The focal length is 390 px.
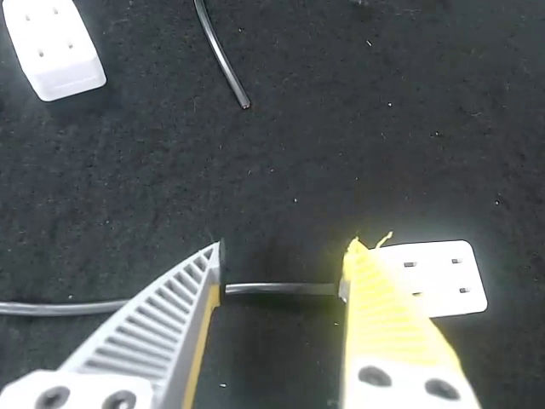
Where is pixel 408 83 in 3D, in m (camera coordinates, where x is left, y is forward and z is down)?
(-0.082, 0.217, -0.064)

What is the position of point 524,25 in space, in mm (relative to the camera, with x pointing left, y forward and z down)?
(-172, 251, -113)

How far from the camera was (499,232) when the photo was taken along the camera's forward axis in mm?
191

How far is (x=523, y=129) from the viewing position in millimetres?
217

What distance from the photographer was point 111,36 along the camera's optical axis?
19.9cm

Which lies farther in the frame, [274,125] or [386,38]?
[386,38]

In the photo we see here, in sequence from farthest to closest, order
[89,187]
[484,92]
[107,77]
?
[484,92]
[107,77]
[89,187]

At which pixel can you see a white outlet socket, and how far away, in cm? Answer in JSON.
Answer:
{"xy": [436, 273], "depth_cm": 15.6}

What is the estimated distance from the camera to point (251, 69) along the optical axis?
0.20 m

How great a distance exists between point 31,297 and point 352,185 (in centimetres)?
14.5

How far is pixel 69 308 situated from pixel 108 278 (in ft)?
0.06

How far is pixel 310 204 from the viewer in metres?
0.18

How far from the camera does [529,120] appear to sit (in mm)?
220

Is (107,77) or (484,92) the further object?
(484,92)

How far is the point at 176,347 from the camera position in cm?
8.3

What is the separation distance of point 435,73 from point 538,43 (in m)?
0.09

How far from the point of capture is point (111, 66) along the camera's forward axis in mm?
192

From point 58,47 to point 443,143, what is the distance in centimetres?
19.0

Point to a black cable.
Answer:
(278, 290)
